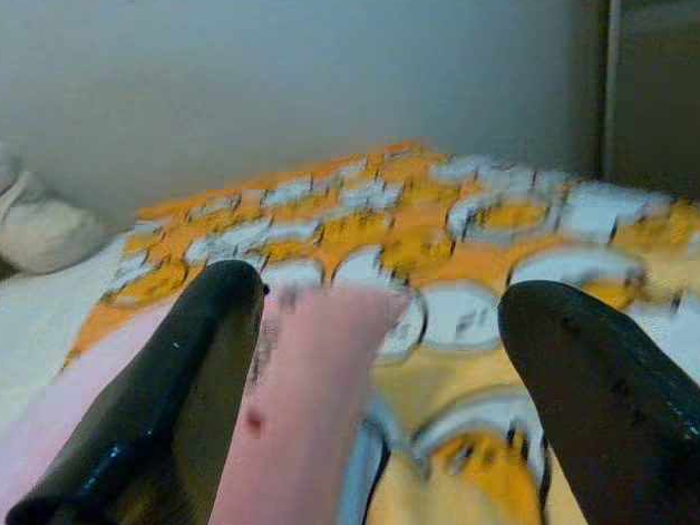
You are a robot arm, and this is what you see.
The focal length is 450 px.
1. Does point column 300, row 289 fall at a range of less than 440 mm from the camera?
yes
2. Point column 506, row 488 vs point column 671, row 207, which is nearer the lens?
Point column 506, row 488 is the nearer one.
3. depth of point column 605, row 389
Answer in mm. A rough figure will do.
The depth is 71 mm.
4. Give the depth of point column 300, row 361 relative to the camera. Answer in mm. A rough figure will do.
About 247 mm.
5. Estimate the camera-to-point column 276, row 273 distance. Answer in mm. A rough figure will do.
Maybe 688 mm.
